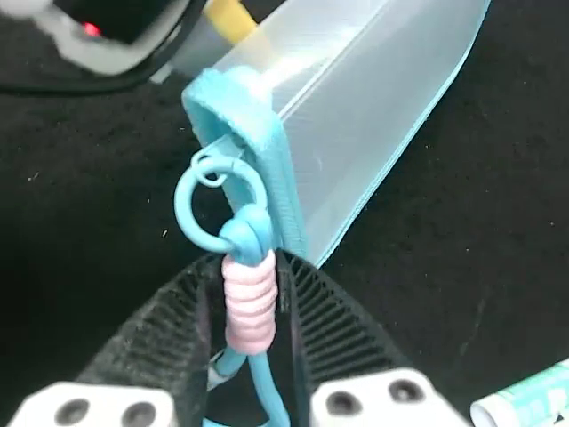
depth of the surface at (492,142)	0.272 m
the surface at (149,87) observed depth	0.227 m
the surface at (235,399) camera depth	0.193 m
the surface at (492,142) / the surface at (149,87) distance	0.222 m
